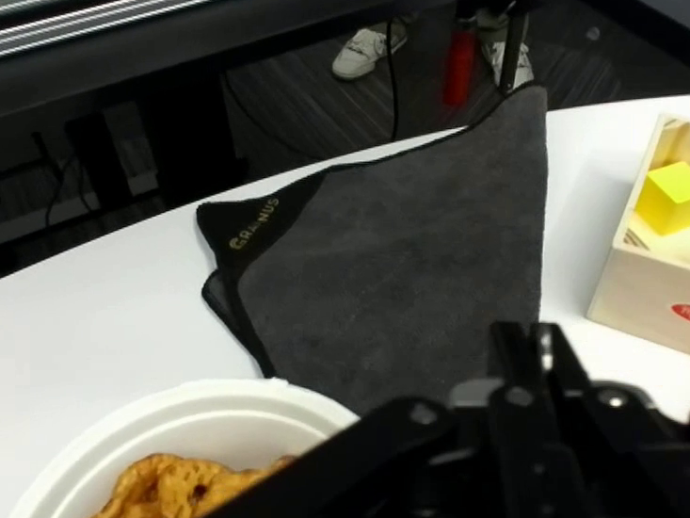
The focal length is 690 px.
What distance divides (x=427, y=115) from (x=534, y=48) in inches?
18.96

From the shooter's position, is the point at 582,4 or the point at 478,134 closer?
the point at 478,134

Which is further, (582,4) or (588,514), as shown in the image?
(582,4)

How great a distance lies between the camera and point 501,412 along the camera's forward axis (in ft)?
0.39

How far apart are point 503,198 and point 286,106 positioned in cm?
143.1

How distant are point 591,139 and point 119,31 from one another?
1.070ft

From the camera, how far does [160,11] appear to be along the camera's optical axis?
0.44 metres

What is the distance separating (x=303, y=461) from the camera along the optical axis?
0.350ft

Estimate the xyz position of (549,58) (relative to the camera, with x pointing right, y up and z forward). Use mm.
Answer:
(577, 564, 1939)

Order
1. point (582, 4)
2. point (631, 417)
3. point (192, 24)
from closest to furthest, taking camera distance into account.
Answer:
point (631, 417) < point (192, 24) < point (582, 4)

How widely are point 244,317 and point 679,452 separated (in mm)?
307

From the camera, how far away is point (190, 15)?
0.44 m

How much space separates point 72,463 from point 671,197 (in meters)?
0.35

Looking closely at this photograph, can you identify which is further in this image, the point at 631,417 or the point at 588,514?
the point at 631,417

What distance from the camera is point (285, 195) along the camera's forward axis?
456mm

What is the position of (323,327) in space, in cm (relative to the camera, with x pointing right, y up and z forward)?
(-1.2, -3.8, 37.9)

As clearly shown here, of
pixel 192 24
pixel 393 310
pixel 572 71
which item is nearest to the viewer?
pixel 393 310

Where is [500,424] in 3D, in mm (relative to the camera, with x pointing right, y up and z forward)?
(26, -28, 115)

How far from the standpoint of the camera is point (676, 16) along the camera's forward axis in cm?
183.9

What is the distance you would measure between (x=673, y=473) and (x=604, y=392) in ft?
0.10

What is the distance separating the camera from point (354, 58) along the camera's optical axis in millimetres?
1900

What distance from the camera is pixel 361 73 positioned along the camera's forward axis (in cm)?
190.0

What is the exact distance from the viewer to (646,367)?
1.184ft
